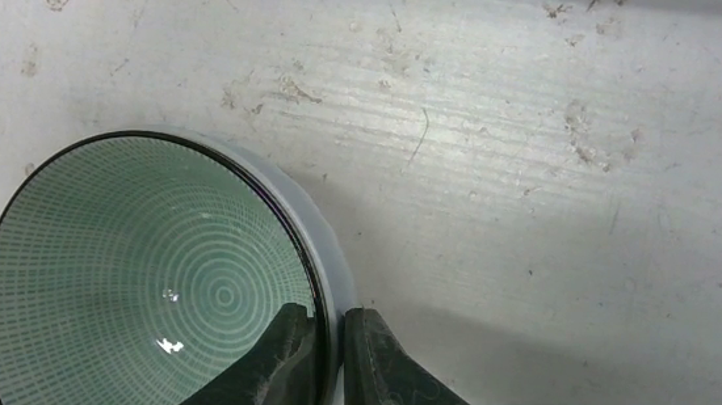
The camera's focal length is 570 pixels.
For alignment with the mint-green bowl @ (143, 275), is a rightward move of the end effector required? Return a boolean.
False

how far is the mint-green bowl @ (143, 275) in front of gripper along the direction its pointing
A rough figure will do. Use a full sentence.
The gripper's remaining advance to be level with the mint-green bowl @ (143, 275) is 0.03 metres.

